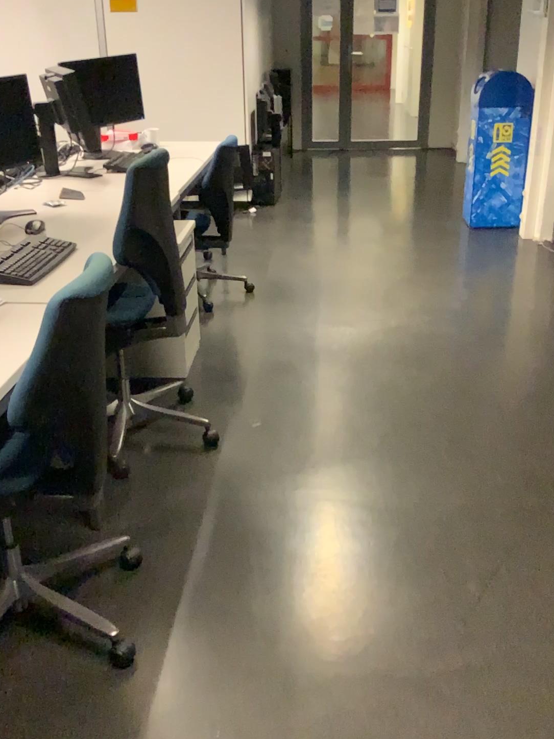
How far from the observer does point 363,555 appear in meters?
2.39

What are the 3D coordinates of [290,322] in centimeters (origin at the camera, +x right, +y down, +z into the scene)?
(7, -24, 419)

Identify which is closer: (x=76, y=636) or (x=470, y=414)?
(x=76, y=636)

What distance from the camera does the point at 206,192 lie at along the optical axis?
450cm

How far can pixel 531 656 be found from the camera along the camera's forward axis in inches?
78.7

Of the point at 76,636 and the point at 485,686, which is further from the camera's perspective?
the point at 76,636

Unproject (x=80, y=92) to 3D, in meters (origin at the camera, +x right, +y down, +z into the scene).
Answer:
(-1.01, -1.41, 4.16)

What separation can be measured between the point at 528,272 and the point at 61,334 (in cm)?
382

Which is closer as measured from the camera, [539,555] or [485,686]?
[485,686]

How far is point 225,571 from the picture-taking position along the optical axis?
92.5 inches

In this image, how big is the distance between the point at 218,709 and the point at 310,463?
114 centimetres

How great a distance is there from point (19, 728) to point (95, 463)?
0.61 m

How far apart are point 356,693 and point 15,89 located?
261cm

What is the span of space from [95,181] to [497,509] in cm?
238

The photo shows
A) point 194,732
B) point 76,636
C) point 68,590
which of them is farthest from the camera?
point 68,590

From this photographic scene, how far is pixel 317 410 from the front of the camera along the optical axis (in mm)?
3259

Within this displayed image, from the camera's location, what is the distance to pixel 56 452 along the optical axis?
1.90 metres

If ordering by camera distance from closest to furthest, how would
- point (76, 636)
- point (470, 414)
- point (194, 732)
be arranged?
1. point (194, 732)
2. point (76, 636)
3. point (470, 414)

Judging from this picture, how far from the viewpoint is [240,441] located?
3.06 metres

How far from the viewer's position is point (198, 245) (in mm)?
4473

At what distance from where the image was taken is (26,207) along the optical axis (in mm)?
3378

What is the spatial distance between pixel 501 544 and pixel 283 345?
5.70 feet

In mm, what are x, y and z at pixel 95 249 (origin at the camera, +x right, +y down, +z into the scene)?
(-639, -421, 2867)
